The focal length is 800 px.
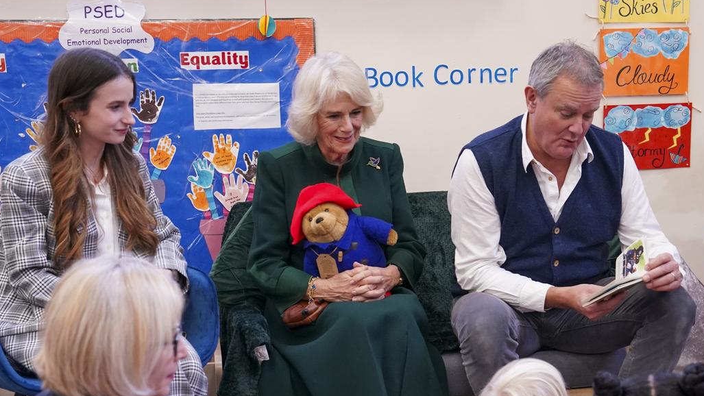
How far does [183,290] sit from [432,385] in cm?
95

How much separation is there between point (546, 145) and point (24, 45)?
2.19 m

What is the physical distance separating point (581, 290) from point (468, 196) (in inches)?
21.0

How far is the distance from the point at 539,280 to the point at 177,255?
4.25ft

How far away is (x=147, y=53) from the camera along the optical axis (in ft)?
11.5

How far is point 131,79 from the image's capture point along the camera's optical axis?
2848 mm

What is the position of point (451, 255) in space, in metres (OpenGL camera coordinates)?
(0.43, -0.25, -3.44)

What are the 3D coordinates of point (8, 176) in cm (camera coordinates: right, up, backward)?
(-112, 7, -267)

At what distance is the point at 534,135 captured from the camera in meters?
2.86

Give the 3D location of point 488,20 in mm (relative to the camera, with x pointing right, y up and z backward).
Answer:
(624, 810, -3674)

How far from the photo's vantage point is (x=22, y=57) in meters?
3.42

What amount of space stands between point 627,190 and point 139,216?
69.1 inches

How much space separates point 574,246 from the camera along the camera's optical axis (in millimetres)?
2833

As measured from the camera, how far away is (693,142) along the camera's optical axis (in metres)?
3.86

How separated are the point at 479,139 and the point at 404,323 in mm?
747

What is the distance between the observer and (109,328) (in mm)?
1537

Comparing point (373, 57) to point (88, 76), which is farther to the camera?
point (373, 57)

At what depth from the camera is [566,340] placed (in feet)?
9.21

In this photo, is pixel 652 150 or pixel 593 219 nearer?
pixel 593 219

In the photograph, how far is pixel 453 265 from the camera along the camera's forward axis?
343 centimetres

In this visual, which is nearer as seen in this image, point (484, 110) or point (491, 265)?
point (491, 265)
